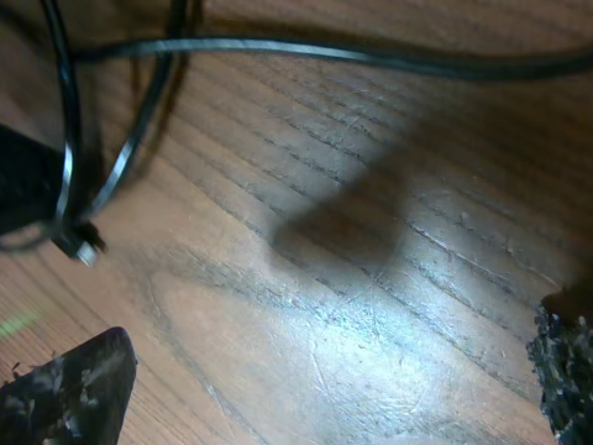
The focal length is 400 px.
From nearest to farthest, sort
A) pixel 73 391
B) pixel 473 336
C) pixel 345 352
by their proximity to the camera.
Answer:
pixel 73 391, pixel 473 336, pixel 345 352

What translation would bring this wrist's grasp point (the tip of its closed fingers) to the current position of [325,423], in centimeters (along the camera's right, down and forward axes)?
(0.3, 3.2, 3.7)

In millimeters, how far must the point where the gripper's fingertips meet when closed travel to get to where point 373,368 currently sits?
29

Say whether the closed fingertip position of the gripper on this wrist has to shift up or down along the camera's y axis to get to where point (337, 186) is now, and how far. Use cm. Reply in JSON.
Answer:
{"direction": "up", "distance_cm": 4.4}

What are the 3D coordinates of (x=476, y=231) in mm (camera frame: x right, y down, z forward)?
(43, 2, 93)

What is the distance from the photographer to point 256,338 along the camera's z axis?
137mm

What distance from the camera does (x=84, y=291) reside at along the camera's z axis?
17.9 cm

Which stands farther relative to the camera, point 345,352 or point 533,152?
point 345,352

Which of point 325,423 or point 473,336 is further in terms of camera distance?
point 325,423

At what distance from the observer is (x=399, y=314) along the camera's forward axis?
109mm

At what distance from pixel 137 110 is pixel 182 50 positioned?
0.028 m

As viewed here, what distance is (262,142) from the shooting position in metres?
0.115

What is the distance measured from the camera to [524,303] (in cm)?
9.2

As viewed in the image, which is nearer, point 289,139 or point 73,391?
point 73,391

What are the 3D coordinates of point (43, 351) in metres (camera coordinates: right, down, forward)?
(-0.128, 0.066, 0.212)

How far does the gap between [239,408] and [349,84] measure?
4.77 inches

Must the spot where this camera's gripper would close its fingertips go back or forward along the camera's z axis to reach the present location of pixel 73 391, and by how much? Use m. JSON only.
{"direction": "back", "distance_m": 0.019}

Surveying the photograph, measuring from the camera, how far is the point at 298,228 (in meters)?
0.117

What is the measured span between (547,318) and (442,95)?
0.057 meters

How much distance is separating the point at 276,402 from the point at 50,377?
0.086m

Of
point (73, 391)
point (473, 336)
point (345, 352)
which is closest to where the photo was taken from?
point (73, 391)

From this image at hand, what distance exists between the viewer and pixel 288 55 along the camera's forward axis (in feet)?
0.342

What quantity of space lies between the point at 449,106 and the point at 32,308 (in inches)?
8.39

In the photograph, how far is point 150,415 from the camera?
18.1 centimetres

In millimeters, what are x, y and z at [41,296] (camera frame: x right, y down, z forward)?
(-121, 35, 198)

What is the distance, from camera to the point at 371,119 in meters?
0.098

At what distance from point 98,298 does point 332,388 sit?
11.0cm
